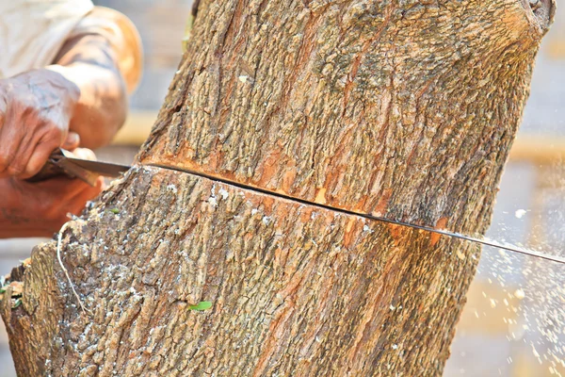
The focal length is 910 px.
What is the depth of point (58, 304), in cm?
113.4
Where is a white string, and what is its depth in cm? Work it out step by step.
Pixel: (63, 267)
Endpoints: (61, 227), (83, 312)
Apparent size = √((83 − 61)² + (312 − 227)²) = 88 px
Physical size ≈ 11.0 cm
Depth = focal length × physical size / apparent size = 910 × 11.0 / 88 = 113.8 cm
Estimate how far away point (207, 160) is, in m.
1.112
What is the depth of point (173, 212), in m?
1.114
